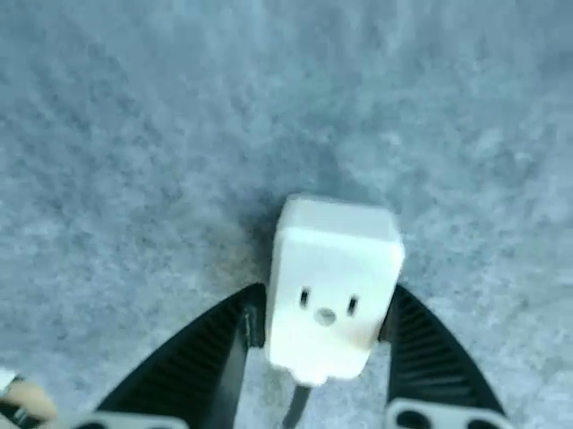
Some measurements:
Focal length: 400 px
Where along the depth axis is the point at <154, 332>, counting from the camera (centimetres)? I'd estimate 15cm.
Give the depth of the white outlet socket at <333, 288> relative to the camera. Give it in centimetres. It's about 11cm away.
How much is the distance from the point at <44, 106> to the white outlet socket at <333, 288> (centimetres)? Roughly 9cm.
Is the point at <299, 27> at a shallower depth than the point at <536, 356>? Yes
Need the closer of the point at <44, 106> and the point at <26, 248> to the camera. The point at <44, 106>, it seems.
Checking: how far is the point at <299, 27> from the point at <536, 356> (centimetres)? approx 13cm
